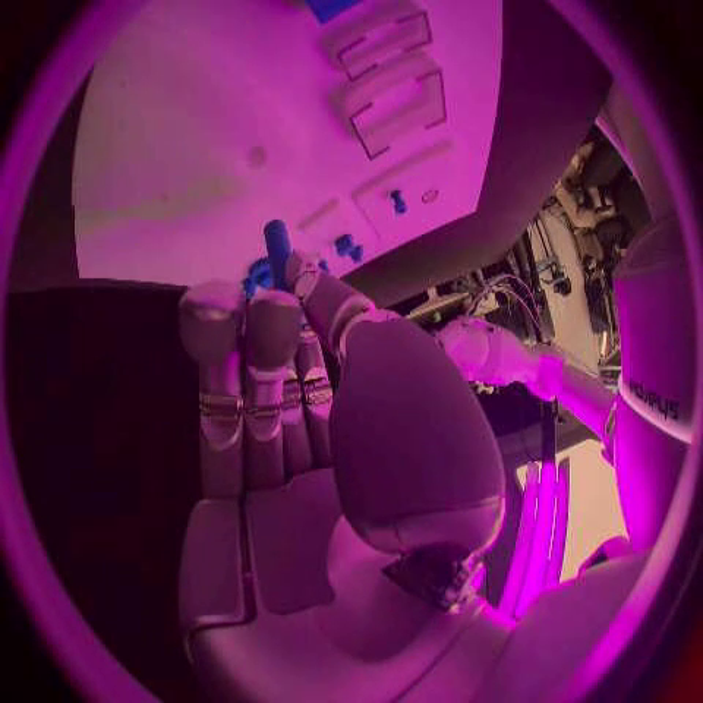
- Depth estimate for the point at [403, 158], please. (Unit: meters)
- 0.151 meters.
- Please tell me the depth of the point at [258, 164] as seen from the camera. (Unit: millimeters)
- 118 millimeters.
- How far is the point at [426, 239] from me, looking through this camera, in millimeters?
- 329 millimeters.
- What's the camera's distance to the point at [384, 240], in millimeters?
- 293 millimeters.
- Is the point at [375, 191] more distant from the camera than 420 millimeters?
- No.
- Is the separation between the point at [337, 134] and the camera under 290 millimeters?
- Yes.
